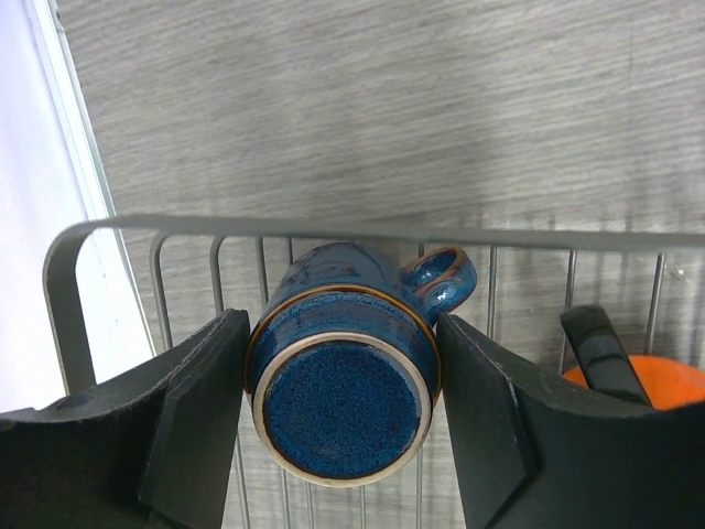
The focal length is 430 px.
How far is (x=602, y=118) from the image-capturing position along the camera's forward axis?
0.173m

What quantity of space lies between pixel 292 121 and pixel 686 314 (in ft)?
0.642

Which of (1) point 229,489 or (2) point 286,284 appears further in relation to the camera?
(1) point 229,489

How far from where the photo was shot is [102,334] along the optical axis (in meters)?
0.310

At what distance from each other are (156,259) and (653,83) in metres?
0.255

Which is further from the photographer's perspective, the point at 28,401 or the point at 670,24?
the point at 28,401

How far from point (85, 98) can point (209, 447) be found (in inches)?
8.75

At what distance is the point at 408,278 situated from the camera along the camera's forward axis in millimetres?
155

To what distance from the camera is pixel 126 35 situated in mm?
220

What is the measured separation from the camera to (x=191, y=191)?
23.3 centimetres

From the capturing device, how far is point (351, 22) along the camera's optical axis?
18.9 centimetres

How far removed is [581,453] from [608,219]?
0.154 meters

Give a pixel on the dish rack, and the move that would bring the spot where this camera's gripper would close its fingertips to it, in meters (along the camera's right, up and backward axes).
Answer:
(331,229), offset (-0.008, 0.037, -0.068)

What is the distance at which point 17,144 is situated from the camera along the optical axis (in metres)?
0.265

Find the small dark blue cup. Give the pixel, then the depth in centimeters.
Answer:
[342,410], 11.7 centimeters

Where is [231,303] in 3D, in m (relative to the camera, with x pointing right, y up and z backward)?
(-0.069, -0.021, -0.245)

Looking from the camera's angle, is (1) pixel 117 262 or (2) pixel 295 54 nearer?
(2) pixel 295 54

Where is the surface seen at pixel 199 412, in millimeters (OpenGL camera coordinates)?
(-34, -32, -94)

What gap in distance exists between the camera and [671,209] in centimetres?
17.5
